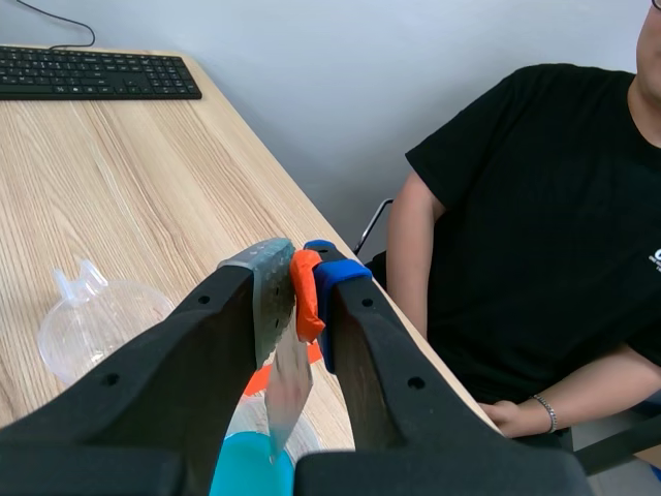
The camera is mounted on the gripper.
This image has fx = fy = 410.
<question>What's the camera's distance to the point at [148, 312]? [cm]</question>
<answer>35.3 centimetres</answer>
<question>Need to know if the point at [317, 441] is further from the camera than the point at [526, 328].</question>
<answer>no</answer>
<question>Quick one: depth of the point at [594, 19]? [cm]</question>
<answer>69.5 centimetres</answer>
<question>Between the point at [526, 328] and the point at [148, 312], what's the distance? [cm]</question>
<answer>54.5 centimetres</answer>
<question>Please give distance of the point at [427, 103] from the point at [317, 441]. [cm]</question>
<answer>67.7 centimetres</answer>
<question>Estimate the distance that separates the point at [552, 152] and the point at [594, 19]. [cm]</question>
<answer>31.2 centimetres</answer>
